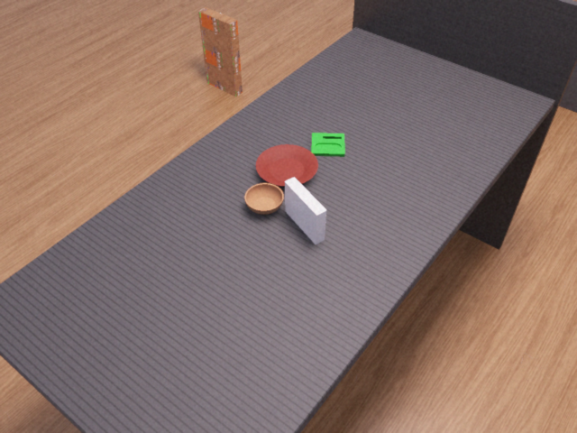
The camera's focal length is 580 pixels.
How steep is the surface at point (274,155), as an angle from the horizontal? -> 27 deg
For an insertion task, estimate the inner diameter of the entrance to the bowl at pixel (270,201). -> 0.077 m
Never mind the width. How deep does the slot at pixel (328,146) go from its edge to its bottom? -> 0.005 m
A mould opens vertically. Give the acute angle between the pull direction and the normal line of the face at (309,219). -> 90 deg
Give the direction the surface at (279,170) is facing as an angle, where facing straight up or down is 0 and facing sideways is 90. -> 0 deg
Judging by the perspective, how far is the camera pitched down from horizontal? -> 47 deg
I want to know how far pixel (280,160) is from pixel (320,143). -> 0.110 m
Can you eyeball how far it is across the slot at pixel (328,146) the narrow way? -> 0.028 m
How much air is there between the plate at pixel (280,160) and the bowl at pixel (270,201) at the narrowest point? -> 0.014 m
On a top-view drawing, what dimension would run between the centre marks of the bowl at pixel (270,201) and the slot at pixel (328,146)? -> 0.240 m
